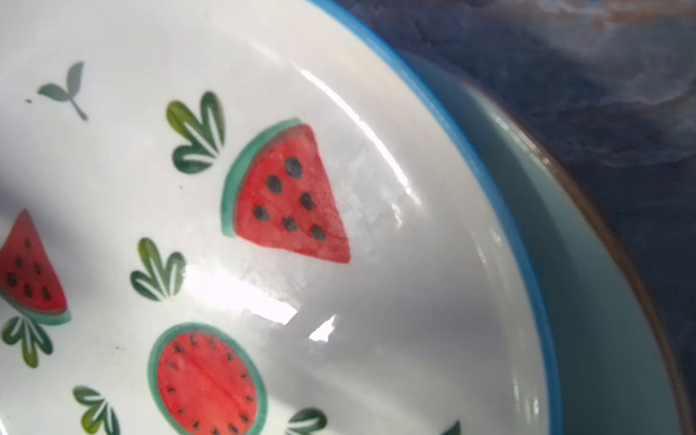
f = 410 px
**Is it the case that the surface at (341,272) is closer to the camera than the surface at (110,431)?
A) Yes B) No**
A

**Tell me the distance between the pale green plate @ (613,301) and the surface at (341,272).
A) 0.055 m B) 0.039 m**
A

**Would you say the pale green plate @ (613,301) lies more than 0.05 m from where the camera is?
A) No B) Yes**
B

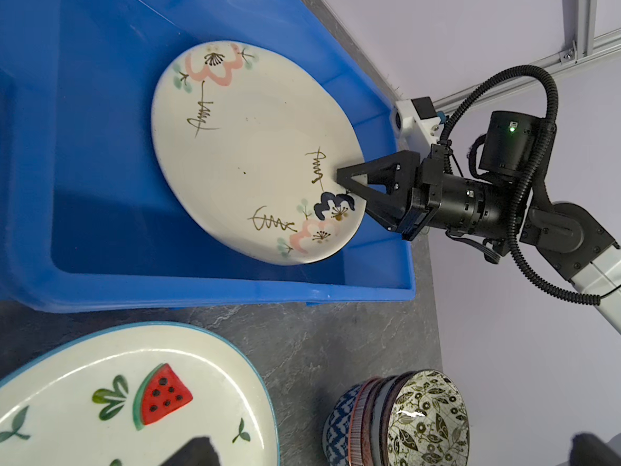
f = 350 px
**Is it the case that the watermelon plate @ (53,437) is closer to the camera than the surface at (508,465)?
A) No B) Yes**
B

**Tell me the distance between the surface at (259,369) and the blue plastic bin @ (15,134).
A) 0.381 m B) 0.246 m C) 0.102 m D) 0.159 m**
B

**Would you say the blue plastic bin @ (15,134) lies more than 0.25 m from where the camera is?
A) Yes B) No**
B

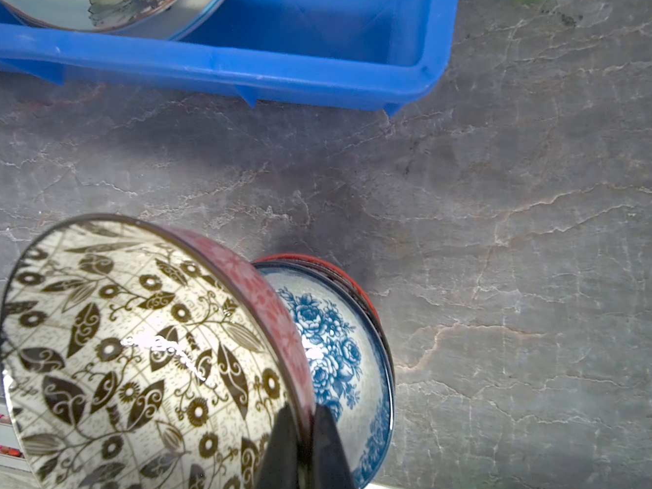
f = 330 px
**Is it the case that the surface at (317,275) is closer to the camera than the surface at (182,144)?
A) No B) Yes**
B

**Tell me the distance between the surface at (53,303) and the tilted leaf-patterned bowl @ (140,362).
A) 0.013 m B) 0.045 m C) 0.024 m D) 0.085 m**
B

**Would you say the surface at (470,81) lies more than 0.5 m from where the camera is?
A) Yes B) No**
B

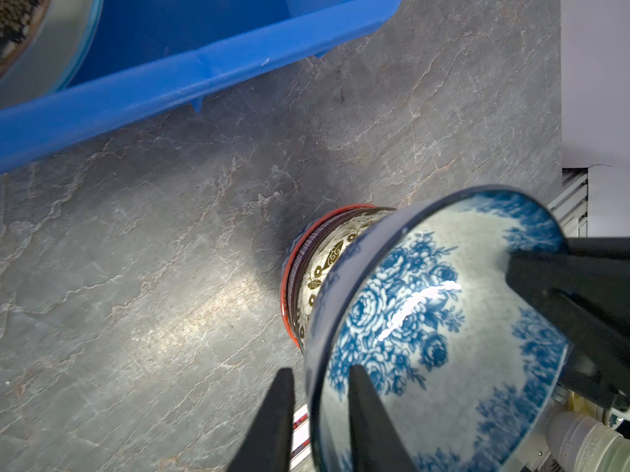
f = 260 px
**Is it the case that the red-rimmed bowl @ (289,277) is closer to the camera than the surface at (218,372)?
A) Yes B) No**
A

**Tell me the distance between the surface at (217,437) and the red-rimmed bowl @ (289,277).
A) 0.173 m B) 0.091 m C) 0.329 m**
A

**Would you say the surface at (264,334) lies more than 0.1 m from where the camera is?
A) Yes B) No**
A

